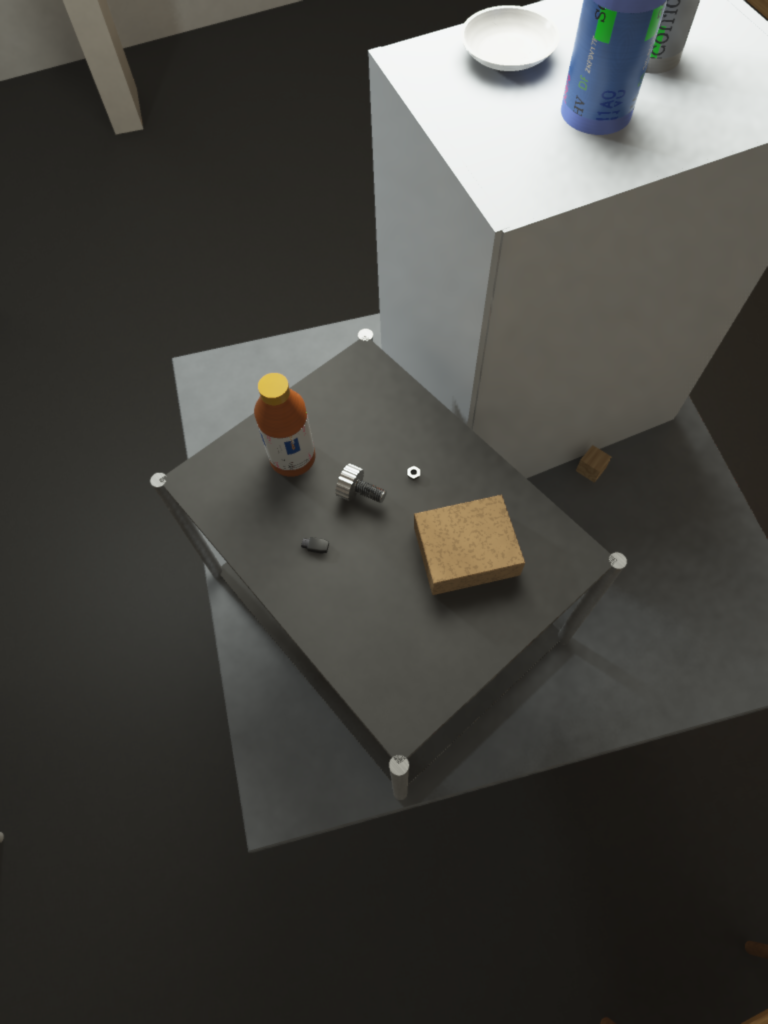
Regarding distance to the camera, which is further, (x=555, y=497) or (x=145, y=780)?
(x=145, y=780)

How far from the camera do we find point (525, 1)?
330.1 centimetres

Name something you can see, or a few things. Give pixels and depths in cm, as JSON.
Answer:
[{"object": "bottle", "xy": [284, 426], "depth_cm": 72.6}, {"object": "block", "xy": [593, 463], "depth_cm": 111.0}]

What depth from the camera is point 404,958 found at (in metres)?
1.65

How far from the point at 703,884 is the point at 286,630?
59.18 inches

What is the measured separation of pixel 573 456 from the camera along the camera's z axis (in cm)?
114.4

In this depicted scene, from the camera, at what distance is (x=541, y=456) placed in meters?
1.09

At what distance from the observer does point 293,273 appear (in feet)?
8.51

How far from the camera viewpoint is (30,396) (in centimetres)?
237.9

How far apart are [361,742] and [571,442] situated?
1.774 feet

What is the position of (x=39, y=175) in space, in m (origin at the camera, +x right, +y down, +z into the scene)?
(-1.381, -1.349, 2.859)

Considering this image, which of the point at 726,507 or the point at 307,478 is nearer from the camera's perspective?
the point at 307,478

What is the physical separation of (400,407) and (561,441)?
334 millimetres

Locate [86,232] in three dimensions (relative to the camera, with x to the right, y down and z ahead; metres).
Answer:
(-1.131, -1.062, 2.711)

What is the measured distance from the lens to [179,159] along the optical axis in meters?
2.88

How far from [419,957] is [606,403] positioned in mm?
1360

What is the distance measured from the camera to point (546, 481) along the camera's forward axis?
1.14 metres

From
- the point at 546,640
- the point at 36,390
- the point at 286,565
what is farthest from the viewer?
the point at 36,390
